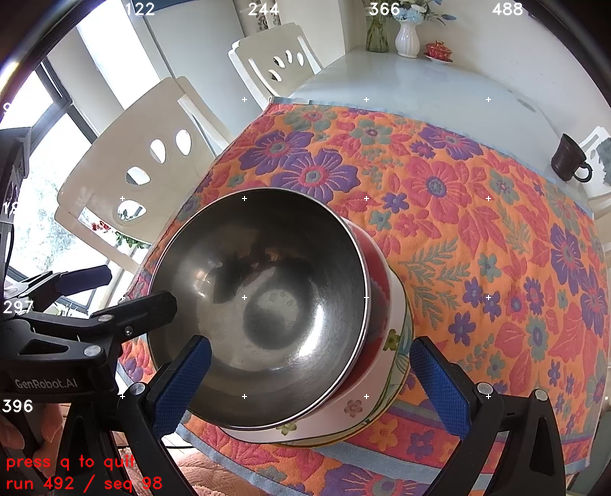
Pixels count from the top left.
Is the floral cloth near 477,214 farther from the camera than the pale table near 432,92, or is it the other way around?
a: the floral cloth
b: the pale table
b
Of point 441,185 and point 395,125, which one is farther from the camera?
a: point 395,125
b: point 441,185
a
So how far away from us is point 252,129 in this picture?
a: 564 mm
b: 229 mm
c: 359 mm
c
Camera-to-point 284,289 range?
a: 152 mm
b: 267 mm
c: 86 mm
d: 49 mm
a
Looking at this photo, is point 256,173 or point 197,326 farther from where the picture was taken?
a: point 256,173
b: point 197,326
a
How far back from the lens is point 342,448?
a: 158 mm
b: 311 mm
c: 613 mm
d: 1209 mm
a
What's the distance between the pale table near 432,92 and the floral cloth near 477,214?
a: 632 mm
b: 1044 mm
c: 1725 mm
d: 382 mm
d
